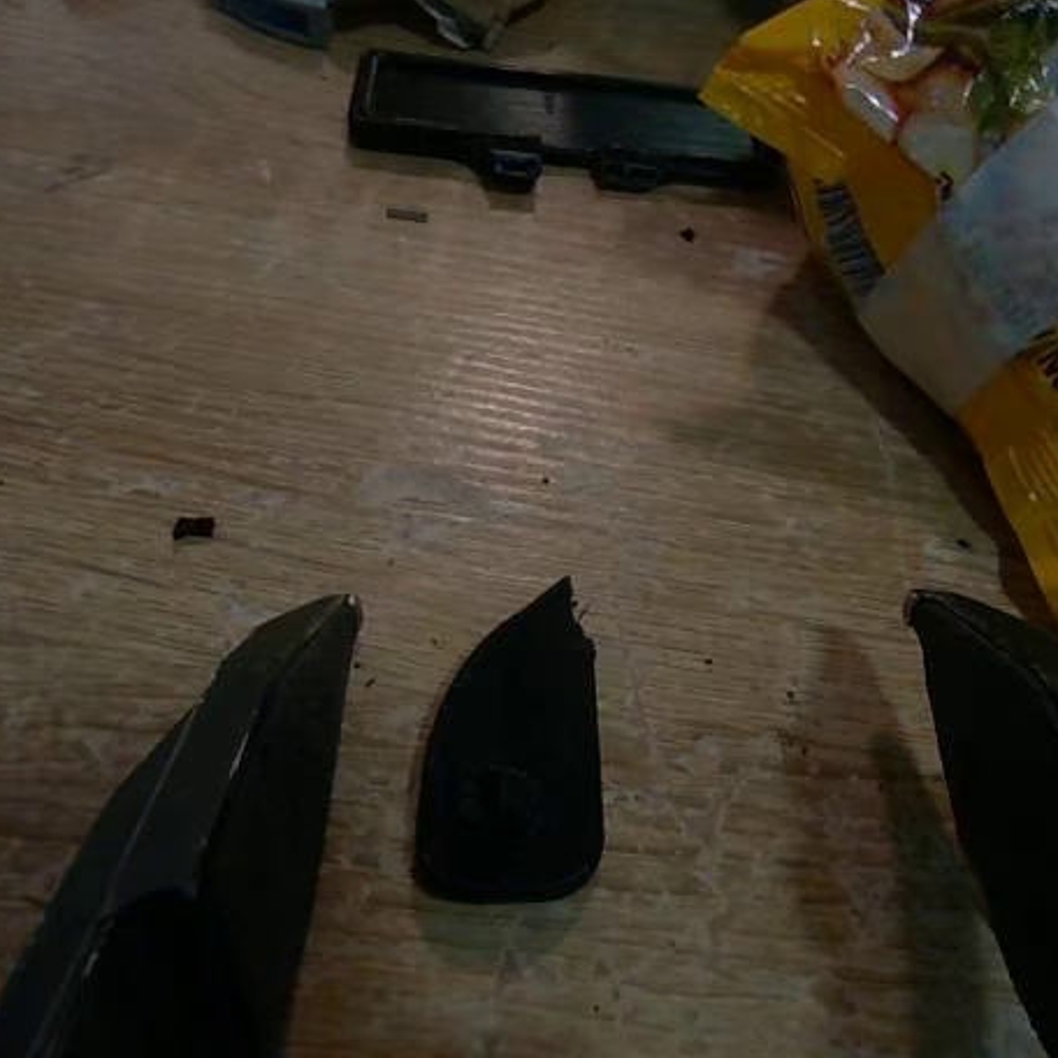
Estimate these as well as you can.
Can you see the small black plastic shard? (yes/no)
Yes.
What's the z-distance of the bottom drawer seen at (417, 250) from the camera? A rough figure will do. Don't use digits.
Bottom drawer not found.
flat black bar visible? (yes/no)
Yes.
